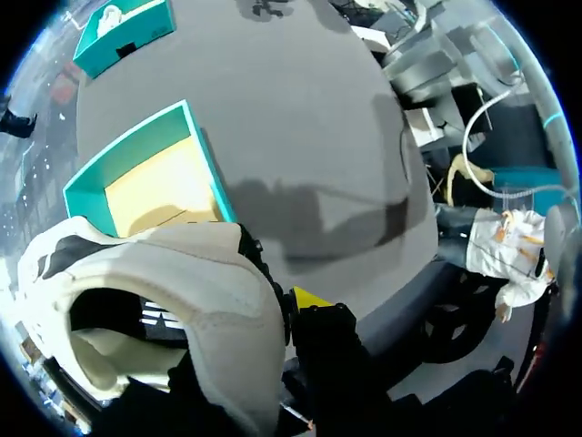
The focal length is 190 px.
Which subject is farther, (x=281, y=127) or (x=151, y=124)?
(x=281, y=127)

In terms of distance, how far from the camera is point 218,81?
352mm

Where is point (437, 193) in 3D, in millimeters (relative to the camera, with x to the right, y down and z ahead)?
(1428, -228, 1371)

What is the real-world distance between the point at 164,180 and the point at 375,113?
0.573 metres

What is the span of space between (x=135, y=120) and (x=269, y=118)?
1.081 feet

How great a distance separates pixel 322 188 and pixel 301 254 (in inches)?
6.21

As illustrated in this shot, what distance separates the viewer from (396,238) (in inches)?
19.87

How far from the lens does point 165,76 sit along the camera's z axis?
0.313 metres

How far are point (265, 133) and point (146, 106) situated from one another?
30.7cm

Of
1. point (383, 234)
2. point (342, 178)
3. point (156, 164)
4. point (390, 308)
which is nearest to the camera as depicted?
point (156, 164)

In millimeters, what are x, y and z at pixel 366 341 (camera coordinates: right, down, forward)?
(824, 1259, 1536)

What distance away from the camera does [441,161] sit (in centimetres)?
141.2

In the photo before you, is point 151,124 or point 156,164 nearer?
point 151,124

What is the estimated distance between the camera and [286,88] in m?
0.392

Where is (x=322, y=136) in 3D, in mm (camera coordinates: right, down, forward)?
(89, -194, 424)

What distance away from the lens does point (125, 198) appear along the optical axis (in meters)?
0.319

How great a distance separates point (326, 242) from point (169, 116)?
1.369 feet

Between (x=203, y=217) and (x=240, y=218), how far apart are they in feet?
0.258

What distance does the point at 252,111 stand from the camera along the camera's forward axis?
1.247 feet

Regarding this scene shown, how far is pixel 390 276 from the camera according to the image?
20.26 inches

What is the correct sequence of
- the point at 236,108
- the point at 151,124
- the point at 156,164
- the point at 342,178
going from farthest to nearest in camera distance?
the point at 342,178 > the point at 236,108 > the point at 156,164 > the point at 151,124

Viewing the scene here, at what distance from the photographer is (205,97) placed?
35.0cm

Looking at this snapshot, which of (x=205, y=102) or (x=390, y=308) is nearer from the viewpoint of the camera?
(x=205, y=102)
